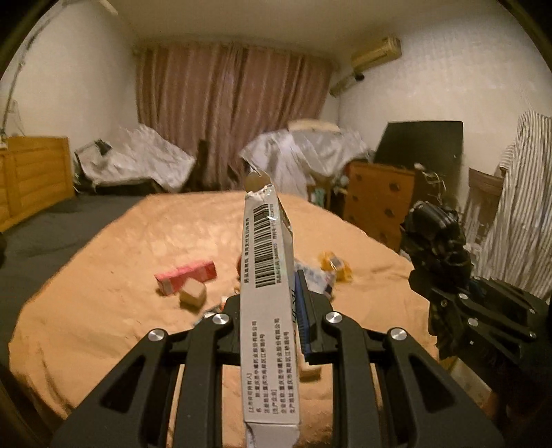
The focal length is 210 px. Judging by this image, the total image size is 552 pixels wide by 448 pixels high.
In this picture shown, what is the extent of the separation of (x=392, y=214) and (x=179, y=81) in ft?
9.162

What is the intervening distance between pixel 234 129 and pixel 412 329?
2.664m

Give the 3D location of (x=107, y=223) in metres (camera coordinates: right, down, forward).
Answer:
(-0.791, -0.019, 0.743)

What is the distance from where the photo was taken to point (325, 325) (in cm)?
7.5

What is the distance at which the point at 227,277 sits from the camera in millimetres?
474

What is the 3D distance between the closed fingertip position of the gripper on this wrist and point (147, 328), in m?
0.305

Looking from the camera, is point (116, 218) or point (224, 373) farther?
point (116, 218)

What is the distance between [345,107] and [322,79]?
0.586 m

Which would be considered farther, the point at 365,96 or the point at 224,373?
the point at 365,96

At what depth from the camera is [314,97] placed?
8.490 feet

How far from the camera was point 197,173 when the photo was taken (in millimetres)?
2221

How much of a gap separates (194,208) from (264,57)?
2.462 m

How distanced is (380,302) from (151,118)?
2934 millimetres

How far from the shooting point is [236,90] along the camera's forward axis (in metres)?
2.243

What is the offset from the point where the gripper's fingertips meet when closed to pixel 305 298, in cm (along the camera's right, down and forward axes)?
(1.2, -0.3, -4.0)

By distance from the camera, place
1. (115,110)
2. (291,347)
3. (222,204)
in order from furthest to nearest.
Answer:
(115,110), (222,204), (291,347)

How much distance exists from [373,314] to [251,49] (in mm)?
3139

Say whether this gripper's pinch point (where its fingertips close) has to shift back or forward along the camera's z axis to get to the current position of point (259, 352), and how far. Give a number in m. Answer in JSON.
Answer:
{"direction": "back", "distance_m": 0.067}

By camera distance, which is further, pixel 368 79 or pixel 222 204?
pixel 368 79

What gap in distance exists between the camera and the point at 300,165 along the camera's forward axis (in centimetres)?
205.2

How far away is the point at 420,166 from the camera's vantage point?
1.185m

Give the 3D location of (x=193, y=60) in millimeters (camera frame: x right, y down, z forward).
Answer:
(-1114, -2173, 1928)

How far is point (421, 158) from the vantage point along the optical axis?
1.308m

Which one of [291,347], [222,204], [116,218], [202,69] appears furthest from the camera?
[202,69]

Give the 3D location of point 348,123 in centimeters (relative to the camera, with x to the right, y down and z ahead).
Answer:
(92.4, -137.8, 246.4)

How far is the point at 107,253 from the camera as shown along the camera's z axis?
50.2 cm

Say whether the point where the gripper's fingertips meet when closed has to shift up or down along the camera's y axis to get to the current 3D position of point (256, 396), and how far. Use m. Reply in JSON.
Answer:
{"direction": "down", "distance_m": 0.020}
